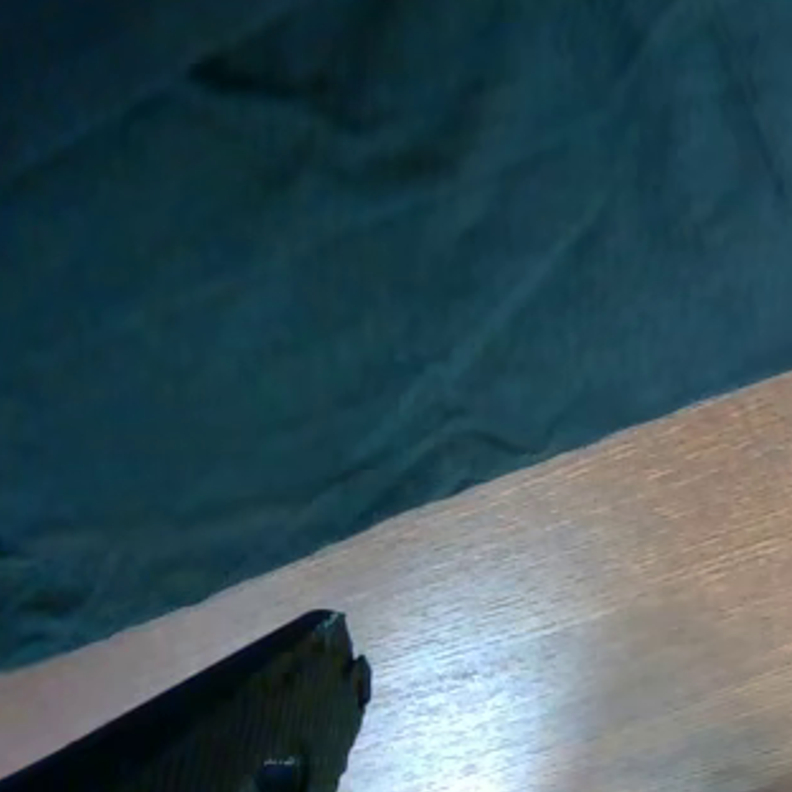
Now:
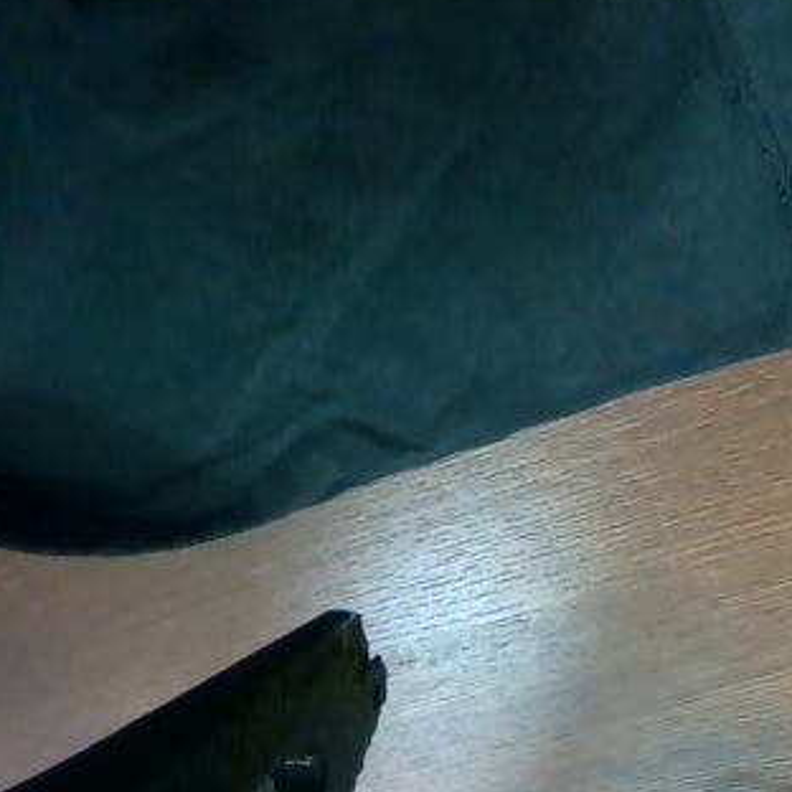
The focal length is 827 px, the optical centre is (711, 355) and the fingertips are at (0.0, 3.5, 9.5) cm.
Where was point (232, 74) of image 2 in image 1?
[429, 177]
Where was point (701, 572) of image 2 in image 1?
[711, 588]
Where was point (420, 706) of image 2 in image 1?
[476, 716]
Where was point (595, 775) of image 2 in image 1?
[616, 774]
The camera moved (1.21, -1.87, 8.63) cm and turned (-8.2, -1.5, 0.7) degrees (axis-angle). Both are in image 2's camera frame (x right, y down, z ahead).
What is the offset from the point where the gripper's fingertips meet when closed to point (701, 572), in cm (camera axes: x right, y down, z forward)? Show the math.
In image 1: (711, 588)
Lens distortion: small
Without the rotation = (711, 588) rotated by (8.2, 1.5, -0.7) degrees = (734, 464)
Shift in y = 464 - 572 = -108 px
Pixels from centre = 464 - 355 = 109 px
Depth = (focal length · move down - pixels from centre · move ahead) / shift = (827 · (-1.87) - 109 · 8.63) / (-108) = (-1546.49 - 940.67) / (-108) = -2487.16 / (-108) = 23.0 cm
Right of the camera = (x - centre x) · depth / focal length = (701 - 711) · 23.0 / 827 = -0.3 cm
Down from the camera = (y - centre y) · depth / focal length = (572 - 355) · 23.0 / 827 = 6.0 cm
From the fingertips = (right, down, depth) - fingertips = (-0.3, 6.0, 23.0) - (0.0, 3.5, 9.5) = (-0.3, 2.5, 13.5) cm
If I closed now, would that point be between the fingertips? no
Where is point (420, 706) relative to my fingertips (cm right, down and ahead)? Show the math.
In image 1: (476, 716)
Lens distortion: small
Without the rotation = (476, 716) rotated by (8.2, 1.5, -0.7) degrees = (514, 583)
Shift in y = 583 - 706 = -123 px
Pixels from centre = 583 - 355 = 228 px
Depth = (focal length · move down - pixels from centre · move ahead) / shift = (827 · (-1.87) - 228 · 8.63) / (-123) = (-1546.49 - 1967.64) / (-123) = -3514.13 / (-123) = 28.6 cm
Right of the camera ≈ -10.2 cm
Down from the camera ≈ 12.3 cm
From the fingertips = (right, down, depth) - fingertips = (-10.2, 12.3, 28.6) - (0.0, 3.5, 9.5) = (-10.2, 8.8, 19.1) cm
If I closed now, would that point be between the fingertips? no
